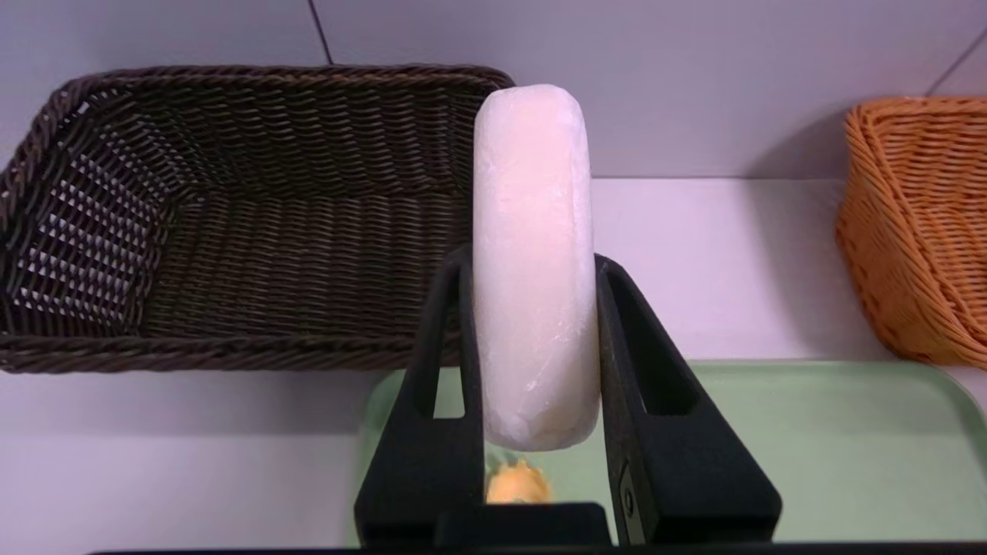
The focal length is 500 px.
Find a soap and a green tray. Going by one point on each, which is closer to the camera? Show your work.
Soap: at (533, 218), depth: about 15.3 cm
Green tray: at (861, 432), depth: about 30.8 cm
Depths: 15.3 < 30.8
Closer to the camera: soap
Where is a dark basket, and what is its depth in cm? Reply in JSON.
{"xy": [234, 199], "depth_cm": 39.3}
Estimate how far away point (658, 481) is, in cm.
9.5
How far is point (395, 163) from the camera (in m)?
0.373
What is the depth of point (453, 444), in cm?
10.4
